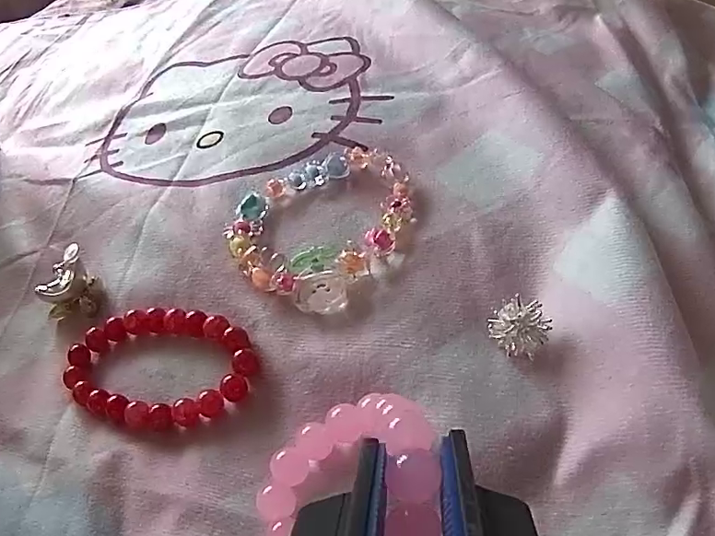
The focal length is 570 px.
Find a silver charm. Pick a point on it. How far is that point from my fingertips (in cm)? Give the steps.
Where the fingertips would meet: at (420, 465), depth ≈ 12.9 cm
Silver charm: at (520, 325), depth ≈ 18.4 cm
Ahead = object depth - fingertip depth = 18.4 - 12.9 = 5.5 cm
Right of the fingertips ≈ 3.3 cm
Down from the fingertips ≈ -3.1 cm
Straight-line distance = √(ahead² + right² + down²) = √(5.5² + 3.3² + (-3.1)²) = 7.1 cm
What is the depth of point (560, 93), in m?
0.270
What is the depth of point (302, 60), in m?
0.296
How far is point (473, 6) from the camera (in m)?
0.343
